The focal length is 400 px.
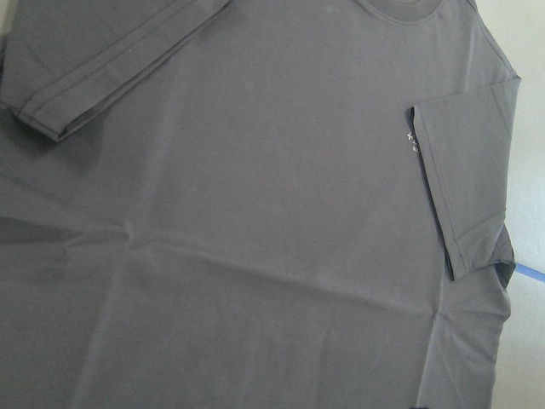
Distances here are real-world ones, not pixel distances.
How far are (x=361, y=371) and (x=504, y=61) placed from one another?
390 millimetres

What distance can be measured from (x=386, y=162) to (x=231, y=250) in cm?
17.0

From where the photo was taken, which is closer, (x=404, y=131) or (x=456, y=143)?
(x=404, y=131)

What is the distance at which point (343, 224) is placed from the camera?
0.328m

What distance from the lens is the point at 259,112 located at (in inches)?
11.66

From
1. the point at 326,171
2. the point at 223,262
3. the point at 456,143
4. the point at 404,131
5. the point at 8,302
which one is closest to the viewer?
the point at 8,302

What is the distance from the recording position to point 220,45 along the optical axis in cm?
28.4

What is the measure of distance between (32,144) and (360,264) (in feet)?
0.824

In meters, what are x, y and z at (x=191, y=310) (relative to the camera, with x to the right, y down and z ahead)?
(-0.054, 0.068, 0.259)

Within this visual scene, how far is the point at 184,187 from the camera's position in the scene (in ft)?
0.864

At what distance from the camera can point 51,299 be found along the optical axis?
0.220 meters

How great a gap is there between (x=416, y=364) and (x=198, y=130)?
0.917 feet

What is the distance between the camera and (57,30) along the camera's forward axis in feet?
0.756

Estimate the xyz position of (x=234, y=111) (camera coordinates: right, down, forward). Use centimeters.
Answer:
(-2.8, -6.9, 28.6)

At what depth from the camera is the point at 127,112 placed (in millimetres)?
248

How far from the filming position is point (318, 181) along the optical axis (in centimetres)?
31.9

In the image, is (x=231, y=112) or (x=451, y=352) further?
(x=451, y=352)

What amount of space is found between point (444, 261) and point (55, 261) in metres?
0.332

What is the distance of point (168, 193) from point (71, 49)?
10.1 cm

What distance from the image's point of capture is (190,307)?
0.259 metres

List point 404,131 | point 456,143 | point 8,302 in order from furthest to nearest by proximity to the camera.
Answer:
point 456,143, point 404,131, point 8,302

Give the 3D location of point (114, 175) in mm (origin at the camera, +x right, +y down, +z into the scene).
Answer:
(-97, -19, 242)

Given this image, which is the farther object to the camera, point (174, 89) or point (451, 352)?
point (451, 352)
